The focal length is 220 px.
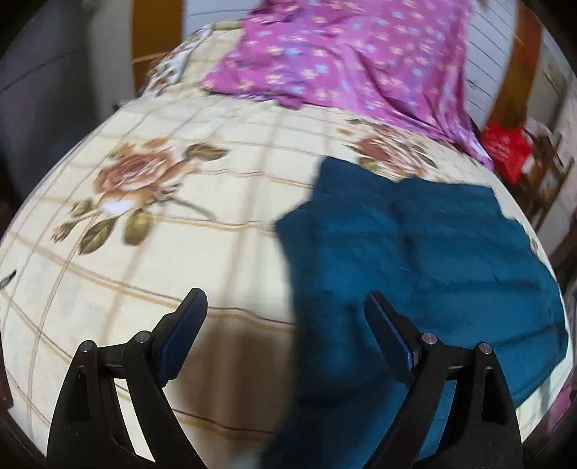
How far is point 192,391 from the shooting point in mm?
126

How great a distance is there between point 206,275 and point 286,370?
10.8 cm

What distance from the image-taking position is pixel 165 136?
346mm

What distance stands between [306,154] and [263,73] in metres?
0.380

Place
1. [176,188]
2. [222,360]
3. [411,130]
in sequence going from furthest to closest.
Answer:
[411,130]
[176,188]
[222,360]

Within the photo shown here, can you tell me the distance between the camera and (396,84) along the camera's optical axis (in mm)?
690

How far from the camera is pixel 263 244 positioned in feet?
0.727

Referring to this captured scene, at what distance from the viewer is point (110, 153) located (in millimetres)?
300

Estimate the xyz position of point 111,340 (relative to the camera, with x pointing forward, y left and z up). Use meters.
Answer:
(0.133, 0.151, -0.090)

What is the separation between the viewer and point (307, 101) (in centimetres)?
55.3

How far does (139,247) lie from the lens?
0.197 m

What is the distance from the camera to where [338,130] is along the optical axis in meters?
0.451

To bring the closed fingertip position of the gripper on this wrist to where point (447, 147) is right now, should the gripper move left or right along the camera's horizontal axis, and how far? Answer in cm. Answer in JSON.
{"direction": "right", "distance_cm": 63.9}

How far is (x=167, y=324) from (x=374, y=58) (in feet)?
3.252

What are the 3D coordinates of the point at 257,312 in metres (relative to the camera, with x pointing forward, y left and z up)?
(0.175, 0.023, -0.063)

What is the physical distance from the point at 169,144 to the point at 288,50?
0.466 meters

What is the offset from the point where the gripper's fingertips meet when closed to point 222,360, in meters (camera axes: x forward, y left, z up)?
(0.016, 0.048, -0.060)

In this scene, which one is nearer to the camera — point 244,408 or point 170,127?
point 244,408

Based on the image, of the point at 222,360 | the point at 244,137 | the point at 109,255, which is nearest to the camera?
the point at 222,360

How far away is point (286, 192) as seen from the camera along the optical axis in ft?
0.915

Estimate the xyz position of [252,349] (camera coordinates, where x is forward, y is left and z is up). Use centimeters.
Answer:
(15.6, 2.6, -8.8)

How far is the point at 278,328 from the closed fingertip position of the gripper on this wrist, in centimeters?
5.7

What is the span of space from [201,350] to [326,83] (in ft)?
2.366

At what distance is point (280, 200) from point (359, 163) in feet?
0.604

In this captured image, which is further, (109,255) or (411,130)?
(411,130)

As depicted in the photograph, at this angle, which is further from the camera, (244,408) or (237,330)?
(237,330)

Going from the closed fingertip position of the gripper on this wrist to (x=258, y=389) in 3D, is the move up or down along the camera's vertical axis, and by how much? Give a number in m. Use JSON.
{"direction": "down", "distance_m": 0.079}
